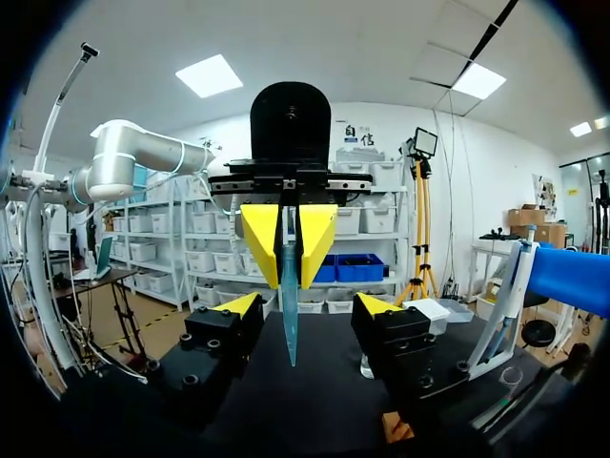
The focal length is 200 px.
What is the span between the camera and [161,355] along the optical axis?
1.03 metres

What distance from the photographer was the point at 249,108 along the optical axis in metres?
2.36

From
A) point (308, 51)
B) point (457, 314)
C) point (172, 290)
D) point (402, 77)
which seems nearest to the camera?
point (457, 314)

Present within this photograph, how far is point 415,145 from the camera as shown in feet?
4.57

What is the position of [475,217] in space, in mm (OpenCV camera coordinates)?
(2294, -81, 2077)

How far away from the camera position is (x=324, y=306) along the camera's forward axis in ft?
6.12

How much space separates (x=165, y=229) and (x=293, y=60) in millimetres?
2345

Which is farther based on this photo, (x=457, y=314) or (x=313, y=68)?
(x=313, y=68)

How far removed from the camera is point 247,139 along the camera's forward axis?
2.42 meters

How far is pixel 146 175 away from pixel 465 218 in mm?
5086

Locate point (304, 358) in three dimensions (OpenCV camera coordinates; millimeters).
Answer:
(-11, 316, 394)

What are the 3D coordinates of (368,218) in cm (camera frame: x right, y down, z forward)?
(50.7, -3.5, 167.3)

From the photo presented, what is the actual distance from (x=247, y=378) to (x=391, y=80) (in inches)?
102.88

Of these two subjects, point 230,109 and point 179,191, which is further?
point 230,109

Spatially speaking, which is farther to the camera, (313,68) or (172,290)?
(172,290)

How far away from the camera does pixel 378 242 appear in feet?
7.31

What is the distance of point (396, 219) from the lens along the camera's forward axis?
200.5 cm

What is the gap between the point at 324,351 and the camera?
0.42 meters

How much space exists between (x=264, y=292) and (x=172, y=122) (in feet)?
9.36

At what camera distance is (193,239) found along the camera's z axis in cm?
238.4

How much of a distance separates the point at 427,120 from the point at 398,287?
221.4cm

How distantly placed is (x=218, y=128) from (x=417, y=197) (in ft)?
8.87

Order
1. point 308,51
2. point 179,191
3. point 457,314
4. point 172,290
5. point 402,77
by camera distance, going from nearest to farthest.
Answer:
point 457,314 < point 308,51 < point 402,77 < point 179,191 < point 172,290
